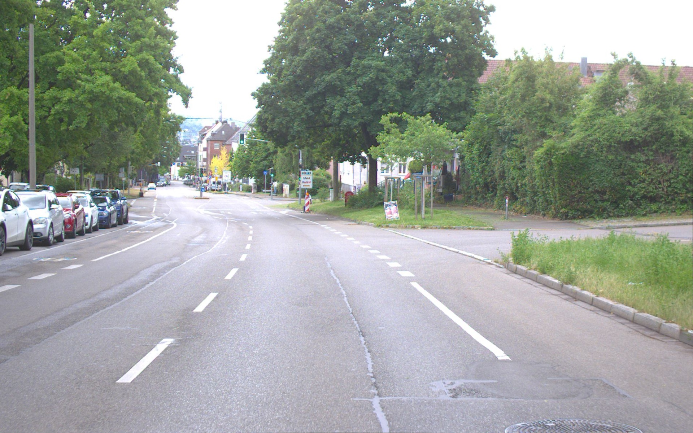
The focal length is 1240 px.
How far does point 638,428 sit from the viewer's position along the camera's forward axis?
8073 mm

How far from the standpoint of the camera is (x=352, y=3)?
75.0 metres

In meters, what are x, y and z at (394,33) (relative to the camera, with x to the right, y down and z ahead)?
(2.91, -10.21, 71.20)

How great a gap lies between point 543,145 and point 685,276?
3748cm

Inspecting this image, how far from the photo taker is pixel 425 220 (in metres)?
50.4

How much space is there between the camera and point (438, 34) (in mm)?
68520

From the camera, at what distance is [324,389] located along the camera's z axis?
32.0ft

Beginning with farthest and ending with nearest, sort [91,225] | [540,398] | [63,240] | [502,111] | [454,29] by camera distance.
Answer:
[454,29]
[502,111]
[91,225]
[63,240]
[540,398]

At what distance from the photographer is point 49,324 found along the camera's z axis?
14.4 m

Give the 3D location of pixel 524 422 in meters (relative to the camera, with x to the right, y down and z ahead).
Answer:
(1.20, 1.40, 8.27)

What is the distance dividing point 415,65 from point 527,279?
4934 cm

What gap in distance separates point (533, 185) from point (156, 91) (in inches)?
719

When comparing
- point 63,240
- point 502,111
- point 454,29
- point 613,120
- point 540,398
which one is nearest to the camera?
point 540,398

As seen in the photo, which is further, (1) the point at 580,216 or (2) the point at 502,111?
(2) the point at 502,111

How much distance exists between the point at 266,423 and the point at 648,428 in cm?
252

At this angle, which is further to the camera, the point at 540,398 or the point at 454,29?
the point at 454,29

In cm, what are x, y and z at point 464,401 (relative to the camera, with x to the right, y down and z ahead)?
(90, 141, 925)

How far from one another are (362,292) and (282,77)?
169 feet

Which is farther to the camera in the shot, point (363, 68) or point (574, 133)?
point (363, 68)

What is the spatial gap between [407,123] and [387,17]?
34.1 feet

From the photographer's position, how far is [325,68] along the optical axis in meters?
71.4

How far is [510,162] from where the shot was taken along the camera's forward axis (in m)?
59.3

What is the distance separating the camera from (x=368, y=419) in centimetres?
844
